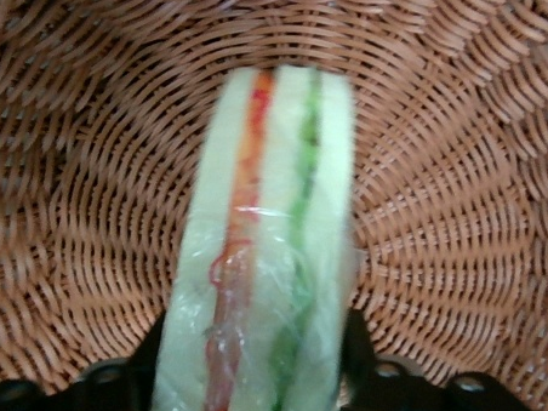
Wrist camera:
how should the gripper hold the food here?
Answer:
grip it gently so the soft bread doesn't get squashed.
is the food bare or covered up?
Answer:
it's covered in clear plastic wrap.
Judging by depth only, is the surface at (66, 153) nearer to the viewer than the surface at (194, 9)? Return a boolean.
Answer:
False
Which one is less deep in the scene, the sandwich at (263, 283) or the surface at (58, 201)? Reply in plain English.
Answer:
The sandwich at (263, 283) is nearer.
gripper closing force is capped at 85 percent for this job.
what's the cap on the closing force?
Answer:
85 percent
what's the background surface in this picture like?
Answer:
it's a brown woven wicker surface, like the inside of a basket.
